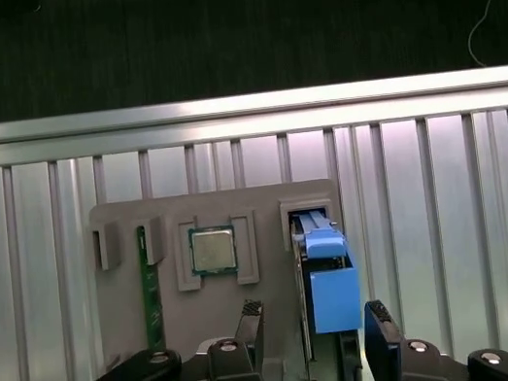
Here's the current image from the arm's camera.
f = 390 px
breadth of the square silver processor chip (centimeters): 3.5
spatial distance the square silver processor chip seen at (214, 251) to the thin green memory stick seen at (152, 298) (centimeters): 6.1
